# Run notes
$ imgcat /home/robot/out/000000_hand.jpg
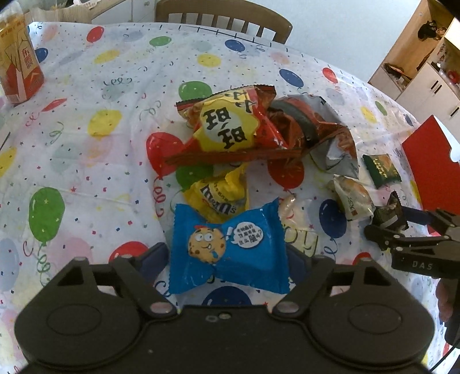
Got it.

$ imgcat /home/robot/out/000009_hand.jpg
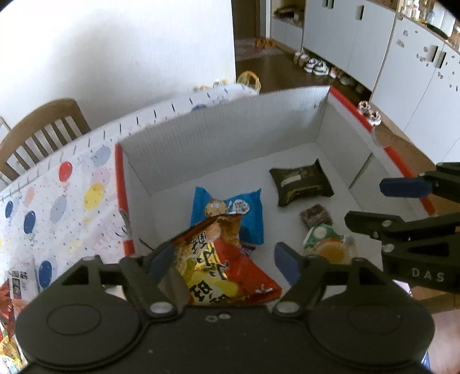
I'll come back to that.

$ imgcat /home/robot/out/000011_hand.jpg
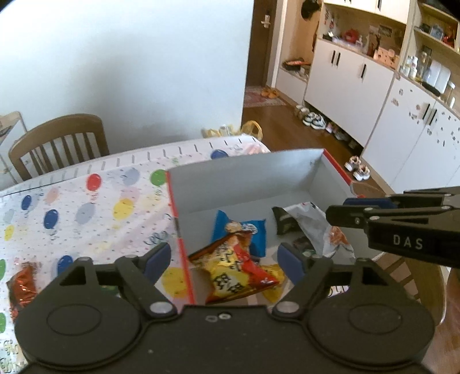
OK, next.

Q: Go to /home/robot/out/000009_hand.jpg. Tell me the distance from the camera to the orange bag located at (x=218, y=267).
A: About 16.9 centimetres.
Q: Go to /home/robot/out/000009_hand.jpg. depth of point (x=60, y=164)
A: About 34.1 centimetres.
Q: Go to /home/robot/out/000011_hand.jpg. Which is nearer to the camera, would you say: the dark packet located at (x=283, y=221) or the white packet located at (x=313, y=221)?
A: The white packet.
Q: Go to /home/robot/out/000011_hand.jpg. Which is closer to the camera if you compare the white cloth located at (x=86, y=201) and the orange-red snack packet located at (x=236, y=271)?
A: The orange-red snack packet.
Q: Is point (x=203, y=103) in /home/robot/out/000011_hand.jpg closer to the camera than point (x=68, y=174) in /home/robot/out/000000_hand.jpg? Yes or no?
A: No.
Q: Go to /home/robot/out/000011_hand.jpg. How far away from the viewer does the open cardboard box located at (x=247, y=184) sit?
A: About 36.1 centimetres.
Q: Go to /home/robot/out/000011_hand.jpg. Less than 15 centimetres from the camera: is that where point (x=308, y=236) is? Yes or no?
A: No.
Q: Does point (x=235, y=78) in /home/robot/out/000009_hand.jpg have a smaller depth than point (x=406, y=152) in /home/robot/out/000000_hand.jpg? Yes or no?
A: No.
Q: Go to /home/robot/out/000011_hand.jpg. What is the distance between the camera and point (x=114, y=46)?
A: About 69.6 centimetres.
